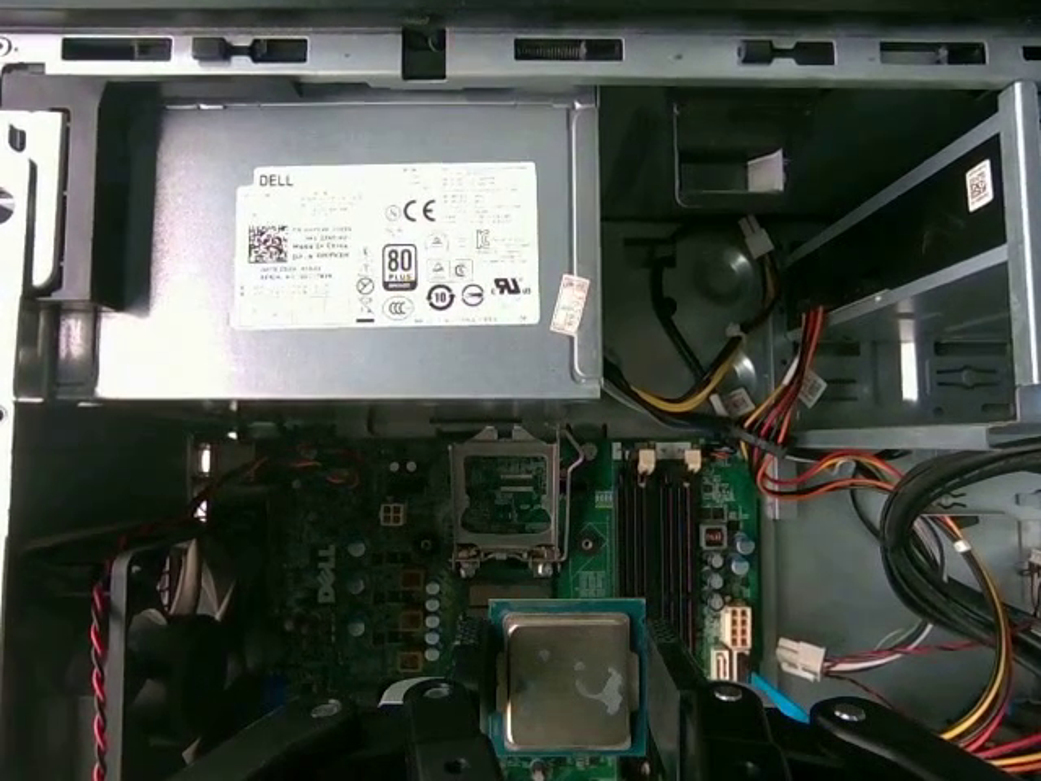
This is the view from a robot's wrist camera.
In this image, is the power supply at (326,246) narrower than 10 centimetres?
yes
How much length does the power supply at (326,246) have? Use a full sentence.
The true length of the power supply at (326,246), not its pixel size, is 11.5 centimetres.
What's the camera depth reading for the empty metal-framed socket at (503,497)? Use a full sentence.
By my estimate, the empty metal-framed socket at (503,497) is 29.8 centimetres from the camera.
